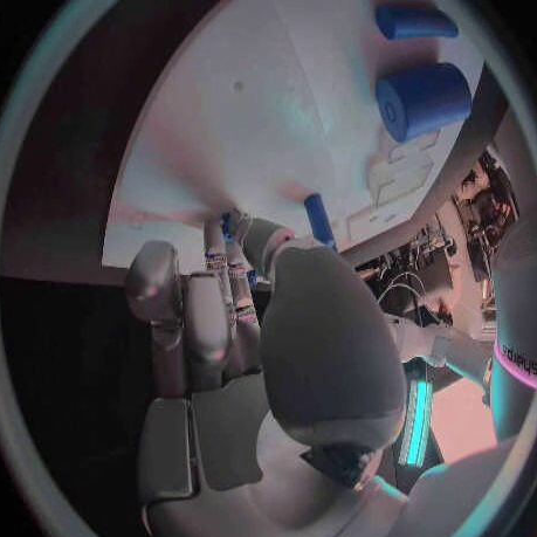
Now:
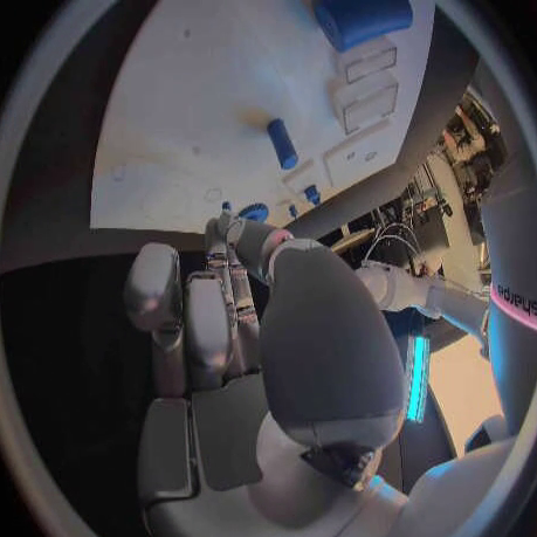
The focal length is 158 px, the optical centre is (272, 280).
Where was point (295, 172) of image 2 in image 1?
hidden
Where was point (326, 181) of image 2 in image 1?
[346, 237]
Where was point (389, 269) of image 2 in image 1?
[398, 321]
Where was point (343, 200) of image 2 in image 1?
[356, 250]
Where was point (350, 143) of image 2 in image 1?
[374, 208]
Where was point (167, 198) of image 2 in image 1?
[188, 251]
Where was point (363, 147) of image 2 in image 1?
[385, 212]
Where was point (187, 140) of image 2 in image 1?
[218, 204]
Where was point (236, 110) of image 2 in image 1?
[276, 180]
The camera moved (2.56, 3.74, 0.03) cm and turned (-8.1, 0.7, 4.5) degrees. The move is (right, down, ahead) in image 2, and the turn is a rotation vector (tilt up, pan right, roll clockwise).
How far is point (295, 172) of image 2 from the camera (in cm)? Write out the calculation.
Same point in image 1: hidden, so can't triangulate
Estimated depth: about 21.1 cm
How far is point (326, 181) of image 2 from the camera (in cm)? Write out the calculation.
Same point in image 1: (346, 237)
Lens distortion: too large to triangulate
Estimated depth: about 26.3 cm
